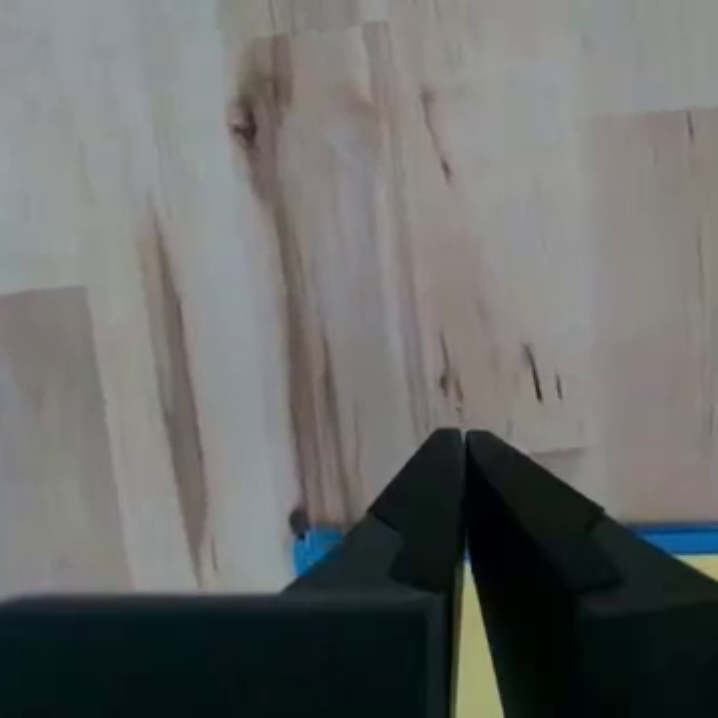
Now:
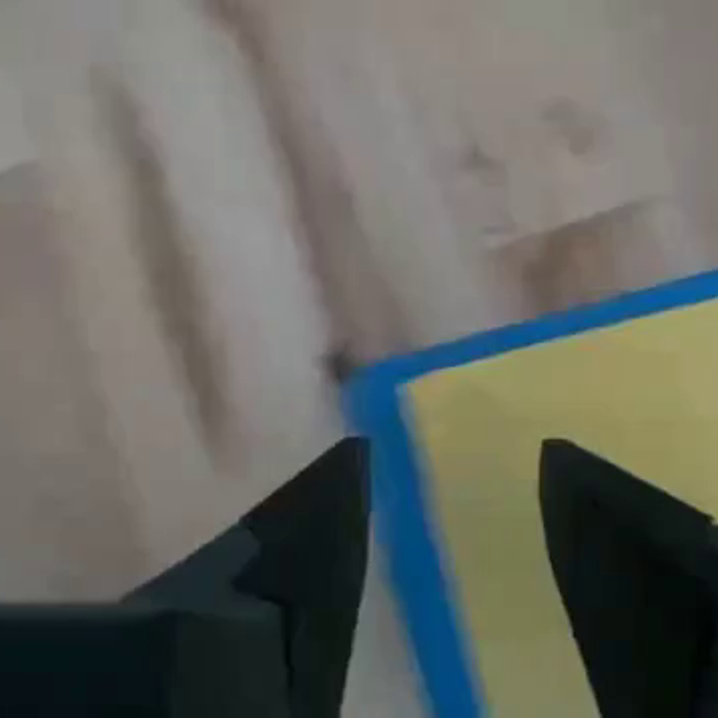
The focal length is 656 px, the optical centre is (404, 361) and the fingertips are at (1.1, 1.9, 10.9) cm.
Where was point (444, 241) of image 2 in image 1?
[404, 445]
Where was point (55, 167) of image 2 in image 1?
[100, 302]
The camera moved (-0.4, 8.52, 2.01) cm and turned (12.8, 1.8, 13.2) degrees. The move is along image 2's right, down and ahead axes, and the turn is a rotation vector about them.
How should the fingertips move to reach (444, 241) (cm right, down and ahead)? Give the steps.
In image 1: (404, 445)
Lens distortion: small
With the camera's turn undone = (404, 445) rotated by (-12.8, -1.8, -13.2) degrees = (421, 600)
Parallax in y = 600 - 241 = 359 px
Pixels from centre = 600 - 361 = 239 px
Depth = (focal length · move down - pixels from centre · move ahead) / parallax = (656 · 8.52 - 239 · 2.01) / 359 = (5589.12 - 480.39) / 359 = 5108.73 / 359 = 14.2 cm
Right of the camera = (x - centre x) · depth / focal length = (444 - 404) · 14.2 / 656 = 0.9 cm
Down from the camera = (y - centre y) · depth / focal length = (241 - 361) · 14.2 / 656 = -2.6 cm
Offset = (right, down, depth) - fingertips = (0.9, -2.6, 14.2) - (1.1, 1.9, 10.9) = (-0.2, -4.5, 3.3) cm
Between the fingers? no
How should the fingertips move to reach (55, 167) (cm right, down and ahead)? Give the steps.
In image 1: (100, 302)
Lens distortion: small
With the camera's turn undone = (100, 302) rotated by (-12.8, -1.8, -13.2) degrees = (81, 524)
Parallax in y = 524 - 167 = 357 px
Pixels from centre = 524 - 361 = 163 px
Depth = (focal length · move down - pixels from centre · move ahead) / parallax = (656 · 8.52 - 163 · 2.01) / 357 = (5589.12 - 327.63) / 357 = 5261.49 / 357 = 14.7 cm
Right of the camera = (x - centre x) · depth / focal length = (55 - 404) · 14.7 / 656 = -7.8 cm
Down from the camera = (y - centre y) · depth / focal length = (167 - 361) · 14.7 / 656 = -4.3 cm
Offset = (right, down, depth) - fingertips = (-7.8, -4.3, 14.7) - (1.1, 1.9, 10.9) = (-8.9, -6.2, 3.8) cm
Between the fingers? no
